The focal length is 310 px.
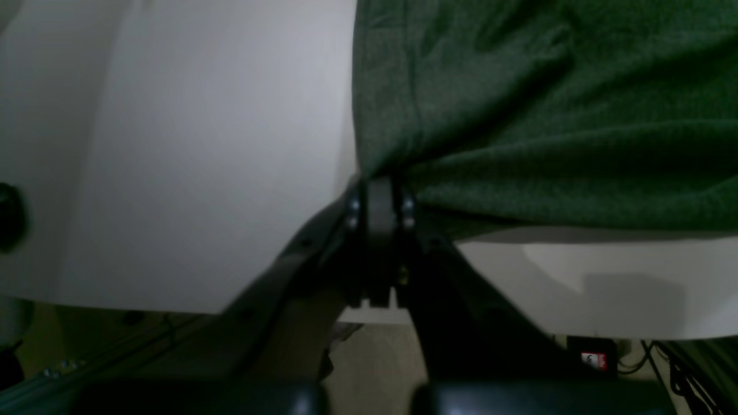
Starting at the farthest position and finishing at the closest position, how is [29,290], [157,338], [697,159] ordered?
[157,338] > [29,290] > [697,159]

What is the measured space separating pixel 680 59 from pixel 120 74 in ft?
1.263

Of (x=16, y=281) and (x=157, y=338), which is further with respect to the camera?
(x=157, y=338)

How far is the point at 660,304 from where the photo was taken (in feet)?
0.499

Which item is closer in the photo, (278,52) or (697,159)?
(697,159)

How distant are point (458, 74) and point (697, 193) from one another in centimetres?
11.7

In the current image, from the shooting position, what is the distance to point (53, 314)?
1.467m

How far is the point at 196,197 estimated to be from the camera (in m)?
0.252

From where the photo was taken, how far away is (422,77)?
0.158 meters

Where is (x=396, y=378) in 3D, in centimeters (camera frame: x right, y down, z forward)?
(7.1, 56.2, 104.8)

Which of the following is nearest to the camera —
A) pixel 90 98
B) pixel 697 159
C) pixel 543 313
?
pixel 697 159

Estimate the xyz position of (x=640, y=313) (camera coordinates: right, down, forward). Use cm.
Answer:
(13.3, 5.1, 15.5)

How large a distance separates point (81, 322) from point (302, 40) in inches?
72.17

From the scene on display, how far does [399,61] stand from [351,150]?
0.062 m

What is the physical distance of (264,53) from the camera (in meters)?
0.215

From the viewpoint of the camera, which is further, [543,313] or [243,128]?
[243,128]

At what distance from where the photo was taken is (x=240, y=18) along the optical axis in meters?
0.220

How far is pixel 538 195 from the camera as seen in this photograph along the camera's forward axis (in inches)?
5.80

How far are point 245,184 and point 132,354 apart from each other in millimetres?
450

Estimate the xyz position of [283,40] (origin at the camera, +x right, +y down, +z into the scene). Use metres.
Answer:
(-0.061, -0.114, 0.209)

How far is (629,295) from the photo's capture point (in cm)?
15.6

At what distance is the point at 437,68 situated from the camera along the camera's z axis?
15.7 centimetres

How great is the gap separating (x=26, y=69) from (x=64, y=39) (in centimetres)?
7.9
